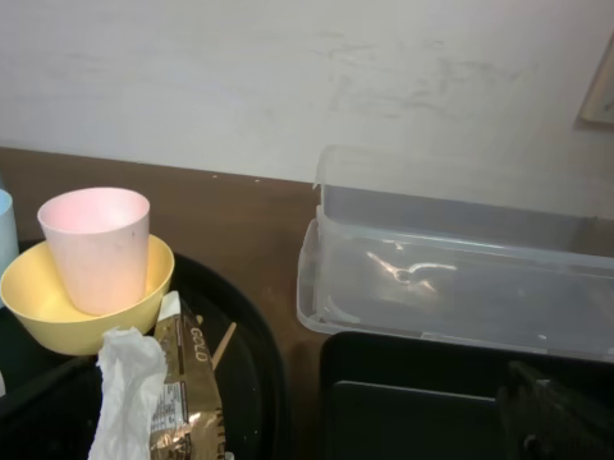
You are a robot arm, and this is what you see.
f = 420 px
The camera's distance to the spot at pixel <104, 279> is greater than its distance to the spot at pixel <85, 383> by 20.6 cm.
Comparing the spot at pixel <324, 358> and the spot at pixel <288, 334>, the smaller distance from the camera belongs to the spot at pixel <324, 358>.
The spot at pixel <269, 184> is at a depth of 61.1 cm.
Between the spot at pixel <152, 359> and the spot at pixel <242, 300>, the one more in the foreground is the spot at pixel <152, 359>.
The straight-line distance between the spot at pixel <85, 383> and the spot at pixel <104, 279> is 22.8 cm.
